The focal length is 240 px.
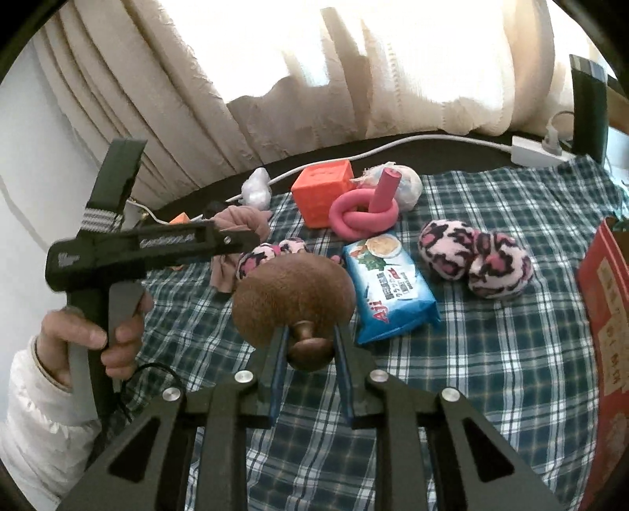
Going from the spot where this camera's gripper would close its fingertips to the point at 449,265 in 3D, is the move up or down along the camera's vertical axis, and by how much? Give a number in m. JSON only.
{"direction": "up", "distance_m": 0.038}

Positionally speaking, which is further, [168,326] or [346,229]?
[168,326]

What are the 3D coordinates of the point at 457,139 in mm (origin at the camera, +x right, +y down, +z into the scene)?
(221, -193, 274)

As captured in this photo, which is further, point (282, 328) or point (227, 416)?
point (282, 328)

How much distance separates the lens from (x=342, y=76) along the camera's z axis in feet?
0.927

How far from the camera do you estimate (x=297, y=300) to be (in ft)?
0.363

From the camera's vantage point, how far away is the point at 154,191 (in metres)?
0.546

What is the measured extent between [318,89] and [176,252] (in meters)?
0.342

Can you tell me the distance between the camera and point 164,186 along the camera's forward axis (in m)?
0.534

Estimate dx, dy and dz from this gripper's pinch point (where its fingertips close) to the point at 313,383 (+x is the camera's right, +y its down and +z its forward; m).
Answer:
(0.001, 0.038, 0.015)

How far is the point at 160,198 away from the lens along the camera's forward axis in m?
0.570

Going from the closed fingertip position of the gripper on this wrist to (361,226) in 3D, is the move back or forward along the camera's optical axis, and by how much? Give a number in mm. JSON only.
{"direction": "forward", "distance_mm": 65}

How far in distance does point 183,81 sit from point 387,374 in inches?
20.06

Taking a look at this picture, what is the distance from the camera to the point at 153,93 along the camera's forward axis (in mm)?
310

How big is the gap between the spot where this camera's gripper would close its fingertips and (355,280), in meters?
0.053

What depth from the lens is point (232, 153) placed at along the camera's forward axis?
447 millimetres

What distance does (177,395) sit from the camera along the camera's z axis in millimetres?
63

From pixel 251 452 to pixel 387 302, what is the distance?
13.1 cm

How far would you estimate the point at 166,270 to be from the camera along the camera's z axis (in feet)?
1.063

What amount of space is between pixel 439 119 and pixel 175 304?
44.7 centimetres

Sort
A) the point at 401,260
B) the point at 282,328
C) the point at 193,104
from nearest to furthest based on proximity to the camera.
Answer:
the point at 282,328 → the point at 401,260 → the point at 193,104

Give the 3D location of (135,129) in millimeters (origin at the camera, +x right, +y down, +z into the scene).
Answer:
(-401, -320, 376)

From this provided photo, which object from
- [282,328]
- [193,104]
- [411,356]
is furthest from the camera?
[193,104]

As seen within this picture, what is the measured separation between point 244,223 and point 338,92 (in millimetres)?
270

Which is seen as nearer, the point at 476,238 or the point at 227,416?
the point at 227,416

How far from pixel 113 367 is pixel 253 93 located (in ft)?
1.450

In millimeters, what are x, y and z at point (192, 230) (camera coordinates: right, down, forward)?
(-72, -23, 134)
